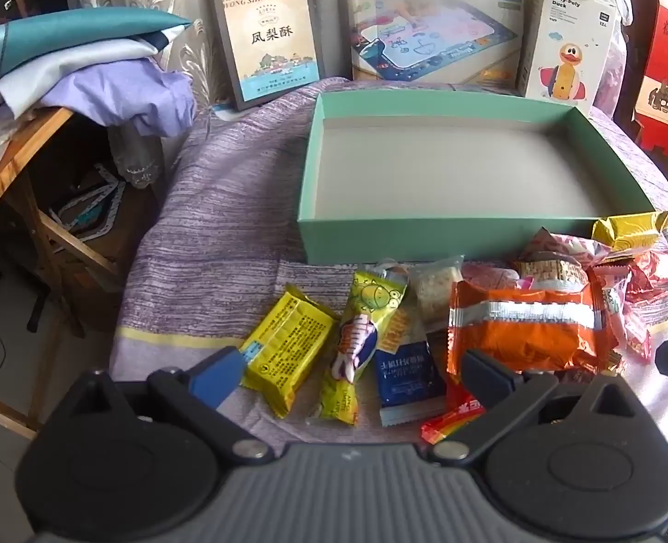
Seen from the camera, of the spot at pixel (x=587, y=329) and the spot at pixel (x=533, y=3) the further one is the spot at pixel (x=533, y=3).
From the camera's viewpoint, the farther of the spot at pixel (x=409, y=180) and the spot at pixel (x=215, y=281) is the spot at pixel (x=409, y=180).
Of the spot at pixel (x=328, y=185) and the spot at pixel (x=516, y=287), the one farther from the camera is the spot at pixel (x=328, y=185).
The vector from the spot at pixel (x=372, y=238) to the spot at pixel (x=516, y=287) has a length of 5 inches.
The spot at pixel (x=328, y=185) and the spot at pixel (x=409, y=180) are 4 inches apart.
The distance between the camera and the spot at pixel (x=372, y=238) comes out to 11 inches.
